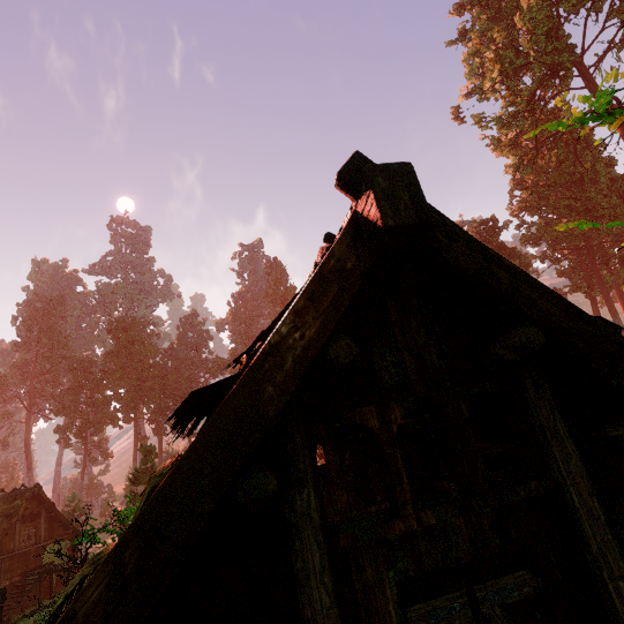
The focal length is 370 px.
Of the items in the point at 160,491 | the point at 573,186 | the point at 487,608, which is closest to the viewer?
the point at 160,491

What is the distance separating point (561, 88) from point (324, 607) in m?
49.5

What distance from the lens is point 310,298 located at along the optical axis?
2.63 m

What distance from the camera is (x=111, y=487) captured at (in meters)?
67.3

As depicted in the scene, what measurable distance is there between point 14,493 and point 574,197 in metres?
59.5

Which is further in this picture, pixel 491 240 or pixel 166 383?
pixel 166 383

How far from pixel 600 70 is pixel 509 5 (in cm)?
1107

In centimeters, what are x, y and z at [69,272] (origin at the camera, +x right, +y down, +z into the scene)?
(-5139, -835, 7827)

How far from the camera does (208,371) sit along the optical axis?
6065 centimetres

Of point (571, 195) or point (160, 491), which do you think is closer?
point (160, 491)

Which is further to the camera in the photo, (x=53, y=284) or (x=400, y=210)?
(x=53, y=284)

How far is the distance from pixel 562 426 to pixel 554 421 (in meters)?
0.07

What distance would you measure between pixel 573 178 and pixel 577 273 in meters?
12.3

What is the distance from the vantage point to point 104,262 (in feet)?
258

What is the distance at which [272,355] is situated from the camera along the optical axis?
243 cm

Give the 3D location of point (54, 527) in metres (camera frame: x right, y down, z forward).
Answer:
(-20.80, 17.40, 30.15)

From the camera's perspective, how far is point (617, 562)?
2.61 meters

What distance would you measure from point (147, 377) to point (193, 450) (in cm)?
6138

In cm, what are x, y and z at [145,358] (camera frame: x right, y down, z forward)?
(-2668, 736, 5937)

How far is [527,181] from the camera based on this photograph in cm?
4747

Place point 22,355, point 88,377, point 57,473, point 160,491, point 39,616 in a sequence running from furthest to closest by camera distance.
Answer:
point 22,355 → point 57,473 → point 88,377 → point 39,616 → point 160,491

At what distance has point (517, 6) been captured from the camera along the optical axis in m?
33.9

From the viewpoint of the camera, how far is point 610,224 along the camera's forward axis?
3994 mm
